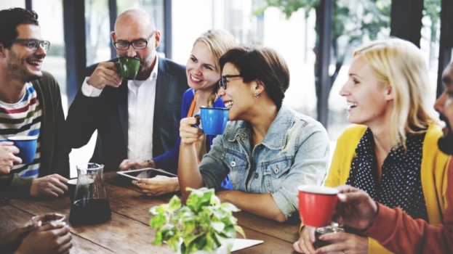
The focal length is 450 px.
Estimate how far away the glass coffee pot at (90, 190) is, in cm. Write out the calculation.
Edge pixels: (90, 162), (90, 224)
Physical size: about 21.5 cm
Apparent size = 224 - 162 = 62 px
Distance from the camera = focal length * physical size / apparent size = 450 * 21.5 / 62 = 156.0 cm
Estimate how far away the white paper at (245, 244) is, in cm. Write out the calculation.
Edge pixels: (231, 249), (263, 241)
Physical size: about 10.2 cm
Apparent size = sqrt((263 - 231)^2 + (249 - 241)^2) = 33 px
Distance from the camera = focal length * physical size / apparent size = 450 * 10.2 / 33 = 139.1 cm
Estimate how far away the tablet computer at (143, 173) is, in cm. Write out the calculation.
Edge pixels: (116, 172), (176, 176)
Physical size: about 28.4 cm
Apparent size = sqrt((176 - 116)^2 + (176 - 172)^2) = 60 px
Distance from the camera = focal length * physical size / apparent size = 450 * 28.4 / 60 = 213.0 cm
